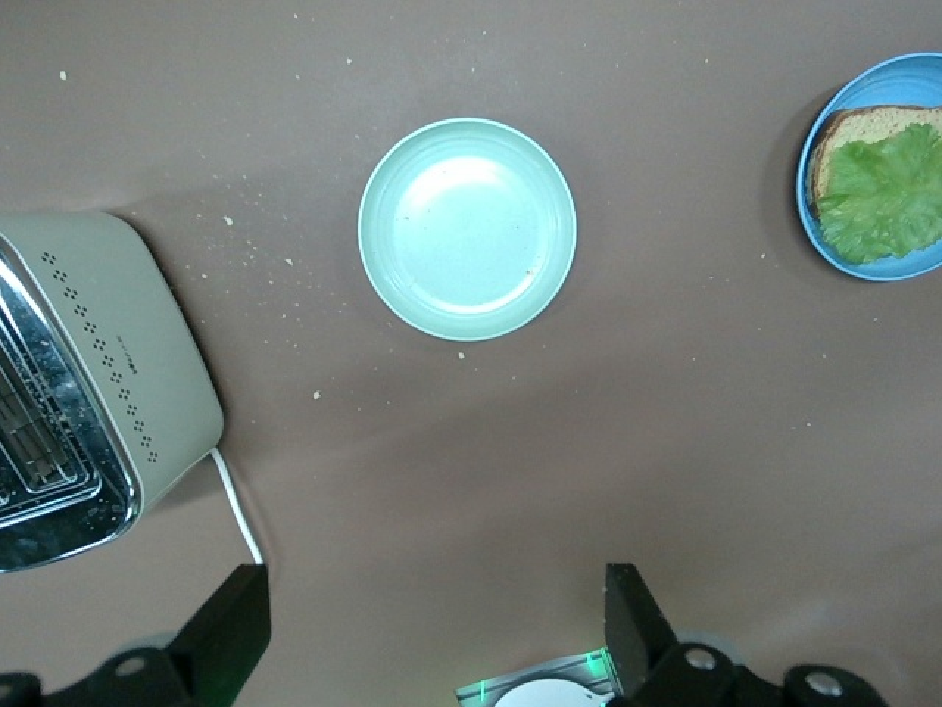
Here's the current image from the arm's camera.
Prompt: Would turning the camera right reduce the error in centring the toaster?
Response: No

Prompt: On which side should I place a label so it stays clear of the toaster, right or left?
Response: Right

